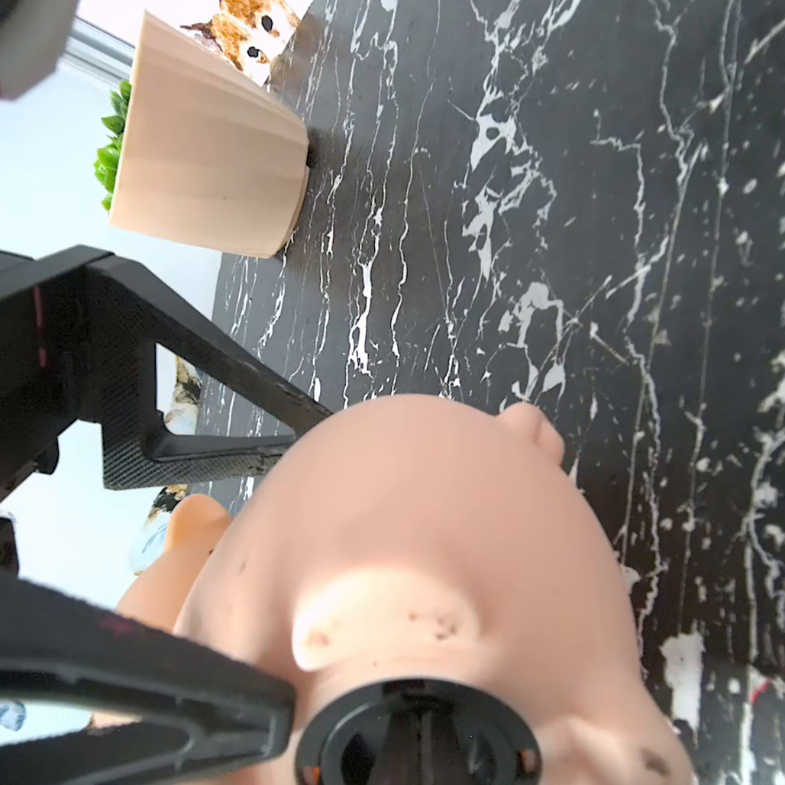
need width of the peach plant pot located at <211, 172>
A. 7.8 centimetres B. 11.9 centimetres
B
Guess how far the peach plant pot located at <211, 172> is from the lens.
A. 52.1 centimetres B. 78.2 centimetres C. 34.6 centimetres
C
